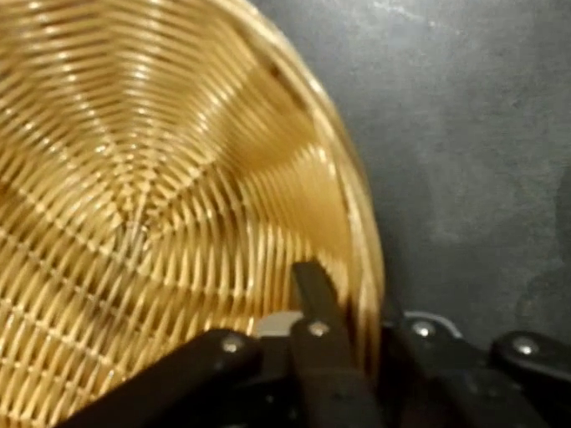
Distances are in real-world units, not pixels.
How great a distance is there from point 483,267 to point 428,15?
0.081m

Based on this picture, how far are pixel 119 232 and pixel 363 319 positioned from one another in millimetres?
93

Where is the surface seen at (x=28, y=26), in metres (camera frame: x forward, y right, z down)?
(0.175, -0.075, -0.055)

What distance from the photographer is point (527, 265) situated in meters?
0.207

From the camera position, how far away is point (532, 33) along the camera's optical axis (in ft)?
0.643

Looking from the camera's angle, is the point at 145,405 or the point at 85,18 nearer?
the point at 145,405

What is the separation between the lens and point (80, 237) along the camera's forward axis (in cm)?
19.7

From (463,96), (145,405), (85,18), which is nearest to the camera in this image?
(145,405)

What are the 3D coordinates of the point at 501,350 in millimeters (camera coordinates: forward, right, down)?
(124, 42, 27)

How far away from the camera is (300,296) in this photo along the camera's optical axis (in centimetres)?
14.7

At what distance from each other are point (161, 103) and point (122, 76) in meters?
0.014

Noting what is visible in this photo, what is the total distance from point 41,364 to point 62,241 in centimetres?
4.2

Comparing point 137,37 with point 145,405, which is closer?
point 145,405

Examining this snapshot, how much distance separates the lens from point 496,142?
200mm

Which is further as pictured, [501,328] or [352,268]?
[501,328]

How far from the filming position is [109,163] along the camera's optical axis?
19.6 centimetres

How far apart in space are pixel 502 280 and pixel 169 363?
0.134 meters

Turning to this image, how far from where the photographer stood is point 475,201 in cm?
20.3

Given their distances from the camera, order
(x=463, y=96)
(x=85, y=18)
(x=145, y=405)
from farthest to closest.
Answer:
(x=463, y=96) > (x=85, y=18) > (x=145, y=405)

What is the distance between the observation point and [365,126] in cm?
19.6

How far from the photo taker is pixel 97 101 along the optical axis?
0.188 metres

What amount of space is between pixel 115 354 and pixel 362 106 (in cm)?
11.4

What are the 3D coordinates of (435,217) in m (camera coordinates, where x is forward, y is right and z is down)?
(0.202, 0.048, 0.001)
